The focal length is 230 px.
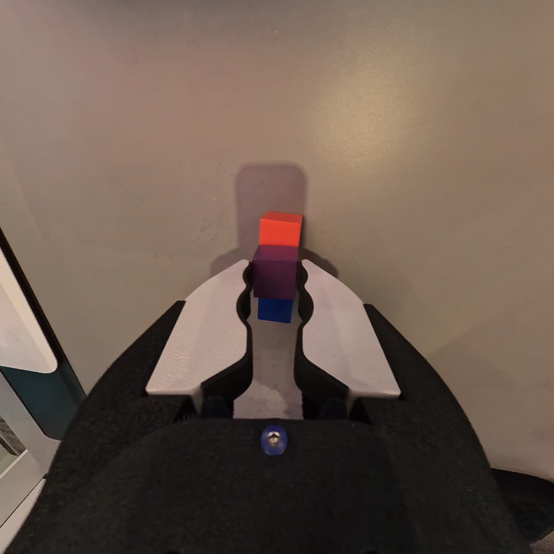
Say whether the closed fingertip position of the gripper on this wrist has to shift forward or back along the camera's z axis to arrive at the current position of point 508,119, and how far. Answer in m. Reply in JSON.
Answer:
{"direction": "back", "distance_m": 0.019}

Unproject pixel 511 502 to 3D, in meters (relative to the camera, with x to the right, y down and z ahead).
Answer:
(0.239, 0.230, 0.237)

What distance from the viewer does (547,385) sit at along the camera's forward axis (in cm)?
19.5

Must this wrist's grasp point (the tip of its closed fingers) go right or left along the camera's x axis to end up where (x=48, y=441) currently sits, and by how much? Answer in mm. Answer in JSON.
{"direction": "left", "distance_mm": 369}

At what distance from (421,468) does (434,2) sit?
0.615 ft

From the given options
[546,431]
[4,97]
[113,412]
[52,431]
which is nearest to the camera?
[113,412]

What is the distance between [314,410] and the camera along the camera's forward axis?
0.248 m

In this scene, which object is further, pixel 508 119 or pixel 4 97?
pixel 4 97

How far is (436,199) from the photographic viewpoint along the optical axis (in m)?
0.147

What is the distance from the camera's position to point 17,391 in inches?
12.72

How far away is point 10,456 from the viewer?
2.320 meters

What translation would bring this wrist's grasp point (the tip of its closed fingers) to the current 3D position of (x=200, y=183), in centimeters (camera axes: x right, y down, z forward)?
(-5.3, -5.9, 2.0)

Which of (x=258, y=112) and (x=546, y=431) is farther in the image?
(x=546, y=431)

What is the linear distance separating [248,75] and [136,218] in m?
0.126

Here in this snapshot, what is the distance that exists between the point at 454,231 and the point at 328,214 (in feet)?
0.273

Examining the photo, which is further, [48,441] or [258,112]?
[48,441]

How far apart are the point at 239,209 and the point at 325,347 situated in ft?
0.409

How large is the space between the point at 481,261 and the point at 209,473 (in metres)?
0.198

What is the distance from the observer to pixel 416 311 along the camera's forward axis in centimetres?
18.3

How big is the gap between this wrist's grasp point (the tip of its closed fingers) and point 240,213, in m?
0.052

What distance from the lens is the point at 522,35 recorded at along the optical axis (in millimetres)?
112

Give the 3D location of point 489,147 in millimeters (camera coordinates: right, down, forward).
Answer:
(121, -74, 132)

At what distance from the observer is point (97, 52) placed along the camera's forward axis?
139 mm

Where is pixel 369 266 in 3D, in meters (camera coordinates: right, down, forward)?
(0.069, -0.008, 0.173)

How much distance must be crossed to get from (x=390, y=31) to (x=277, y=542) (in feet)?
0.637

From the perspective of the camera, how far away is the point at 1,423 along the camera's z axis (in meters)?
2.062

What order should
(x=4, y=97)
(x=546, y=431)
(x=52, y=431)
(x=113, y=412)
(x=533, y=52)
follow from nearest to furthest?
(x=113, y=412) → (x=533, y=52) → (x=4, y=97) → (x=546, y=431) → (x=52, y=431)
